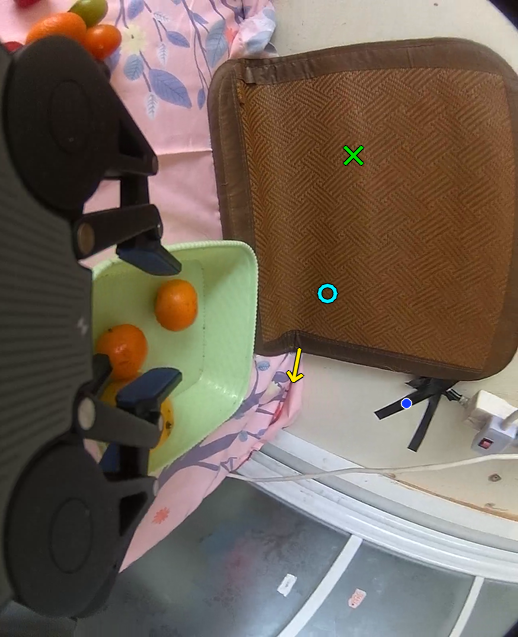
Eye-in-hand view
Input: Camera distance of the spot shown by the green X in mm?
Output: approx. 249 mm
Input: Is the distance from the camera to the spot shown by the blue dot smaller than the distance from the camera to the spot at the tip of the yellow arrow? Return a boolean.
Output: true
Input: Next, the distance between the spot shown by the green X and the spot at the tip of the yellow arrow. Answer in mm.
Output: approx. 336 mm
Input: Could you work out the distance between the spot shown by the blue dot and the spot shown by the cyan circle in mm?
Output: approx. 201 mm
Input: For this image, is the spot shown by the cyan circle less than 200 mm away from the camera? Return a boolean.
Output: false
